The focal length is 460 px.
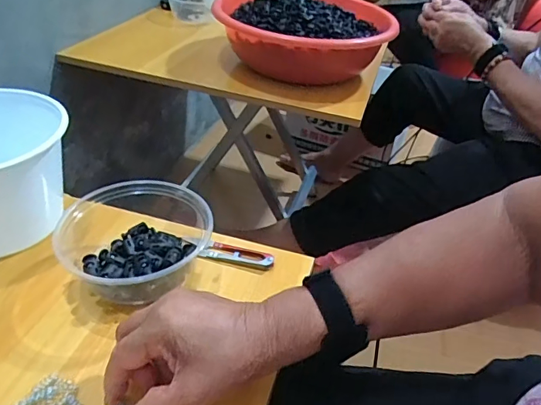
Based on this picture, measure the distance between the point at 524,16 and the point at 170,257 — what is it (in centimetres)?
183.4

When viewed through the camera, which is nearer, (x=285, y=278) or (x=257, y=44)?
(x=285, y=278)

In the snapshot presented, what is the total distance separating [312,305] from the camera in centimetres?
34.0

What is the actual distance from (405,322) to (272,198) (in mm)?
844

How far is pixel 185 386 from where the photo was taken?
332 millimetres

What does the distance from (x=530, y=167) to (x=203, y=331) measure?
0.765m

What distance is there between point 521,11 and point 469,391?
1.764 meters

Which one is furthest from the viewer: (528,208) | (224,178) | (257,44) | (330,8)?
(224,178)

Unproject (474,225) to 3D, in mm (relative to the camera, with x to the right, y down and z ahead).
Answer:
(153, 17, 338)

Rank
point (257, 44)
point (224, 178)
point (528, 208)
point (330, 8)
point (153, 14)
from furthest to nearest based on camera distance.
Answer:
point (224, 178)
point (153, 14)
point (330, 8)
point (257, 44)
point (528, 208)

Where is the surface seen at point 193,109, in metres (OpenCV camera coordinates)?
(-0.253, -0.308, 1.514)

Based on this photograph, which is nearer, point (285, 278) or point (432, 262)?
point (432, 262)

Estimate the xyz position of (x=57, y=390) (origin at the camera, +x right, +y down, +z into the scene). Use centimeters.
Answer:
(-16.0, 14.1, 36.5)

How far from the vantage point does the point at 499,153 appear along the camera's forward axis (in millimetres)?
853

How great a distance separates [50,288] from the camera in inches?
17.50

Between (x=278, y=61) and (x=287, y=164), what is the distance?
0.701 m

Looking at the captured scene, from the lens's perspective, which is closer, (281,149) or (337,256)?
(337,256)

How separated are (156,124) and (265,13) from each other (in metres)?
0.573

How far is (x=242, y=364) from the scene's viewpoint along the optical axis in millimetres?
333

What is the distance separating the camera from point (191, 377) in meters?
0.332

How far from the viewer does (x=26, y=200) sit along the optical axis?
48.7cm

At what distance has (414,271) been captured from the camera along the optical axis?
0.335 m

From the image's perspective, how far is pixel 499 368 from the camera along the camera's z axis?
39.6 cm
